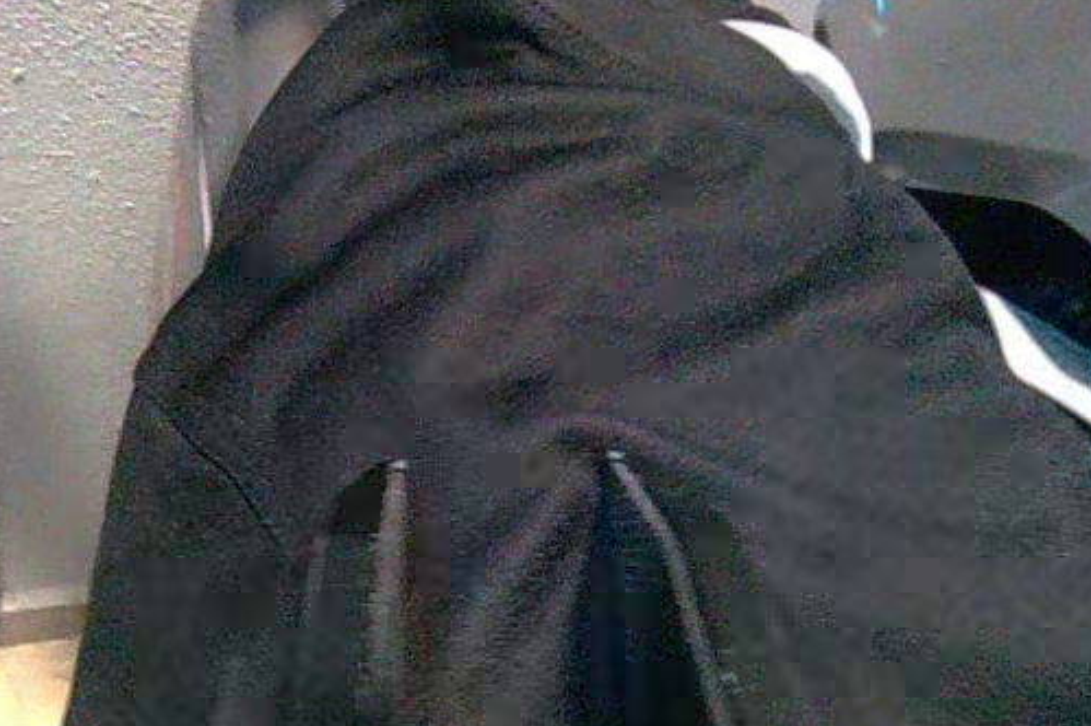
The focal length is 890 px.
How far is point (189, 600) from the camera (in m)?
0.125
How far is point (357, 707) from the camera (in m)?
0.071
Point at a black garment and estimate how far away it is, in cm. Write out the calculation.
Pixel: (538, 228)
Edges: (132, 411), (1052, 411)
Size in the image = 1052 - 132 = 920 px
Real size: about 13.6 cm
Depth = focal length * real size / size in the image = 890 * 13.6 / 920 = 13.2 cm
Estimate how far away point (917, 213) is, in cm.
14.0
